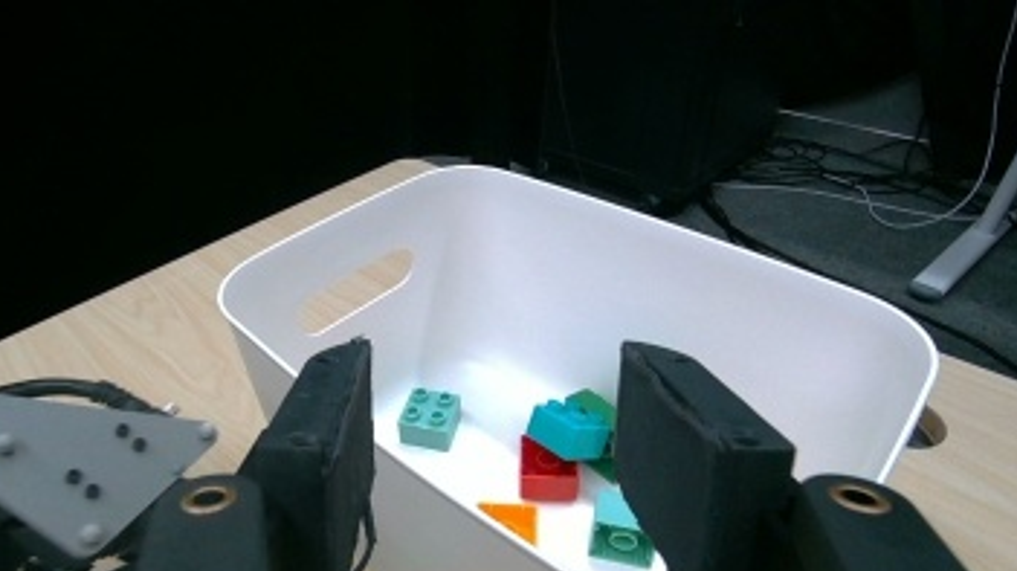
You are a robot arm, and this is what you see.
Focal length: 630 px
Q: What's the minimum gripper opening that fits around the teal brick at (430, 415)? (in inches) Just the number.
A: 1.4
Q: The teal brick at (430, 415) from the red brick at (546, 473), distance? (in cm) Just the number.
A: 7.8
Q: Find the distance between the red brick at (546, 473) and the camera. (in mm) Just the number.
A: 347
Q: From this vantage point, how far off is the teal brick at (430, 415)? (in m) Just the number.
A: 0.380
